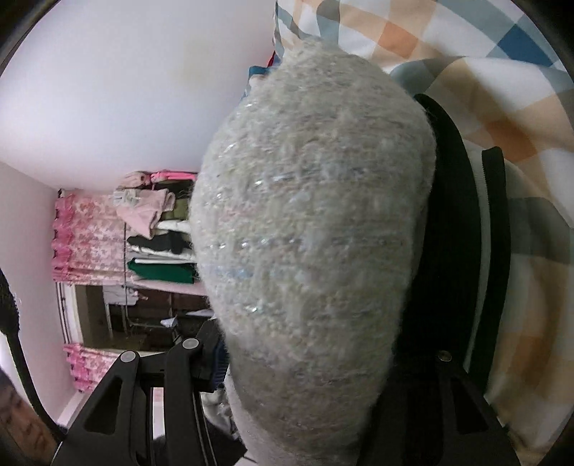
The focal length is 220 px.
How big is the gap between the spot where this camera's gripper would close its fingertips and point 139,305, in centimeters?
446.6

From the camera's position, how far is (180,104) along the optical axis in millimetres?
1000

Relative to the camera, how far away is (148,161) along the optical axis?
166.0 cm

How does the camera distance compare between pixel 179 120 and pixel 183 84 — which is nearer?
pixel 183 84

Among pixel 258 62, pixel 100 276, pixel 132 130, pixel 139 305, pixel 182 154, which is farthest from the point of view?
pixel 139 305

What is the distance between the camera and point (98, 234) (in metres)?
2.30

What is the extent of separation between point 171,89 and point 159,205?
1.25 m

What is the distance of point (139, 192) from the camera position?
1.85 meters

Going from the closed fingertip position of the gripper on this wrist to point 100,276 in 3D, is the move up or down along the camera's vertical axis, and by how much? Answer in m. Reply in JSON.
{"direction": "down", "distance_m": 0.435}

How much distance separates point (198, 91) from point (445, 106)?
3.851ft

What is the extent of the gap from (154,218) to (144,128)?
3.107ft

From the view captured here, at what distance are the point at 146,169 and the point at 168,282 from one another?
3.910 feet

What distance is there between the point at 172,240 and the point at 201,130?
3.511ft

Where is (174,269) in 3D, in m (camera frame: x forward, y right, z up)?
(2.037, -1.129, -0.264)

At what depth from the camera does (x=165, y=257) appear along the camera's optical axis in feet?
6.51

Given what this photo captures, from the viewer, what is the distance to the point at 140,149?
142.7 centimetres

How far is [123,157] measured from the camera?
1.50 meters

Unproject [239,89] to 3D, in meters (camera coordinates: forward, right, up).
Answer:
(0.940, -0.246, 0.809)

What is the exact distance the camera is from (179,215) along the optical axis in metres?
1.96

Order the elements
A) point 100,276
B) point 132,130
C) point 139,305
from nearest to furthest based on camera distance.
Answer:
point 132,130 < point 100,276 < point 139,305

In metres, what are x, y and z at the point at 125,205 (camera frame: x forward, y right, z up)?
(1.855, -1.690, 0.397)

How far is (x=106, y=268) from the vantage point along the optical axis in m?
2.32

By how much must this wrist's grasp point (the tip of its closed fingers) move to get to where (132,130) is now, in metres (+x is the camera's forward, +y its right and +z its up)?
(1.013, -1.093, 0.839)

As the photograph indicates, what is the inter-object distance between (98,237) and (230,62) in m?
2.95

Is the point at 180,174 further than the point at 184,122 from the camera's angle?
Yes

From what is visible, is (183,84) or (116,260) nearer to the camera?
(183,84)
